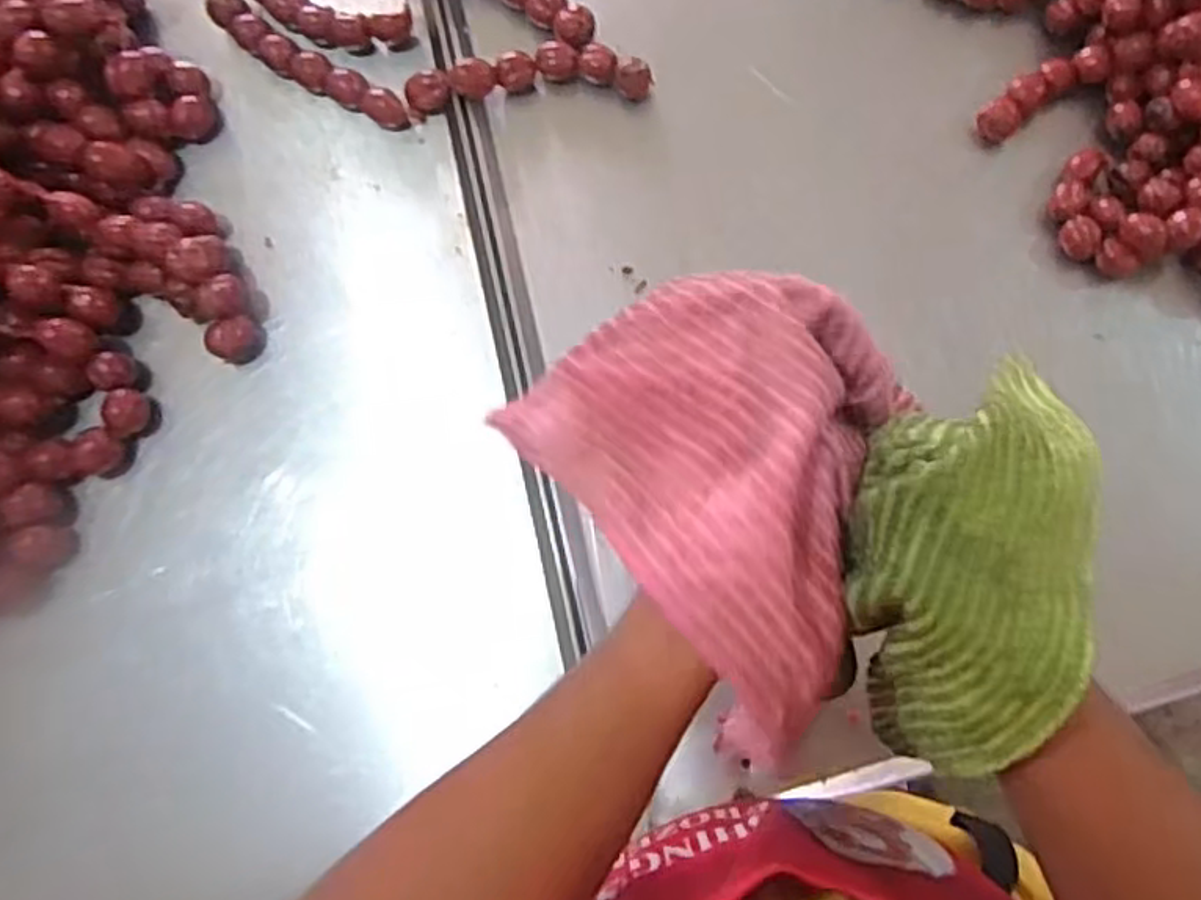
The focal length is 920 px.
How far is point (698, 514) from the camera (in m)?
0.330
